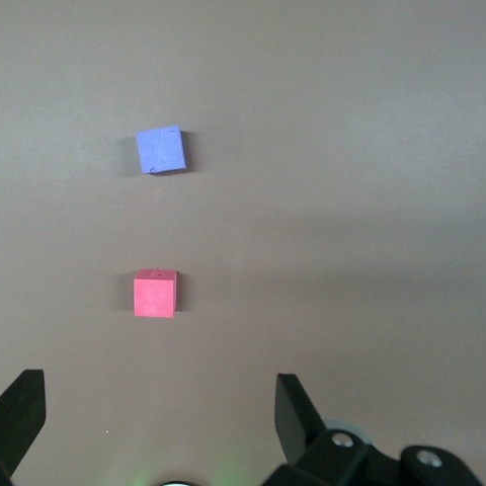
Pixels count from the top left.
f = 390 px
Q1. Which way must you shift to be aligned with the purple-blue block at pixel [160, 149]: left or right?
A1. Left.

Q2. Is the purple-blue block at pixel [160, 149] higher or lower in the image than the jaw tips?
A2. Higher.

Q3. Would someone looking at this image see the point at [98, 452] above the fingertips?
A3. No.

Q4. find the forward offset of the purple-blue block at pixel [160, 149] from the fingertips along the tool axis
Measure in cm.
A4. 40.5 centimetres.

